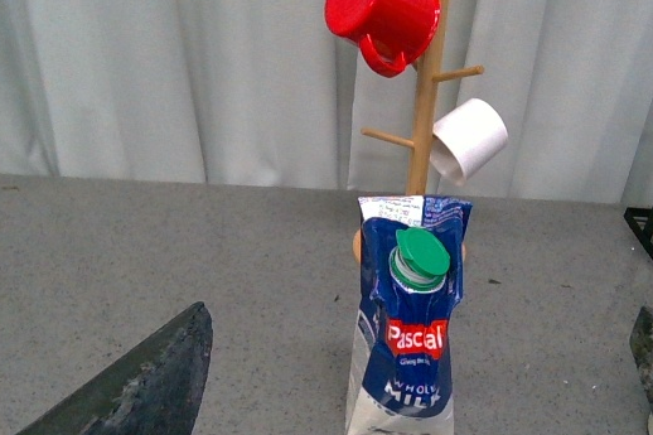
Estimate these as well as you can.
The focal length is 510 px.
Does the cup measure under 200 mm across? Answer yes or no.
yes
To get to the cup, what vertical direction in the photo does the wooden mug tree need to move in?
down
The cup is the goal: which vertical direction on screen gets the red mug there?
down
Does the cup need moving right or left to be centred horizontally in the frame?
left
